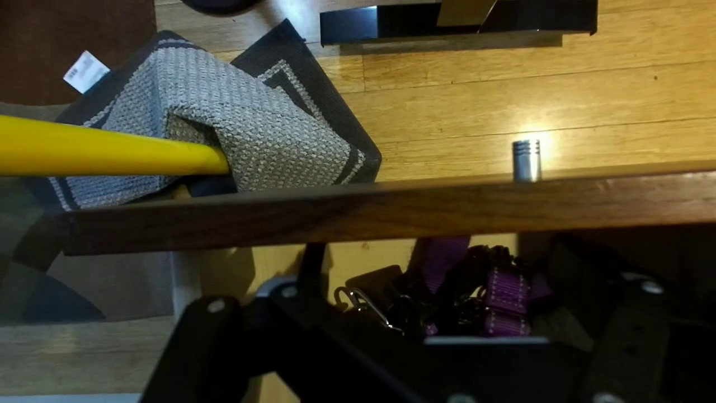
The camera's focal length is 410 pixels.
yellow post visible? Yep.
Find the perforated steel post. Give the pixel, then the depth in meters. This photo doesn't show any perforated steel post.
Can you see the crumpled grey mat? Yep.
